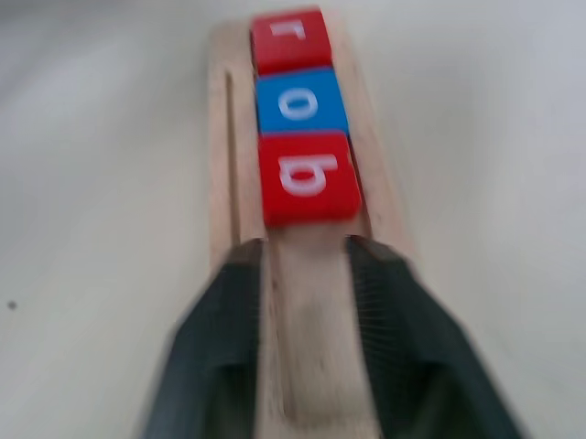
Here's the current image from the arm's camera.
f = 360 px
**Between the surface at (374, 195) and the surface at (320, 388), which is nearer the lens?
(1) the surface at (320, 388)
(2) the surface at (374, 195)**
1

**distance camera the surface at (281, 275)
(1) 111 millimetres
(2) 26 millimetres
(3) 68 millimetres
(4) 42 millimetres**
1

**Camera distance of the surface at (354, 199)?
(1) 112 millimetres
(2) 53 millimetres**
1

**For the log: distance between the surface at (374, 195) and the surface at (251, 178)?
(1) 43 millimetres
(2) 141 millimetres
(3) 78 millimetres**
1

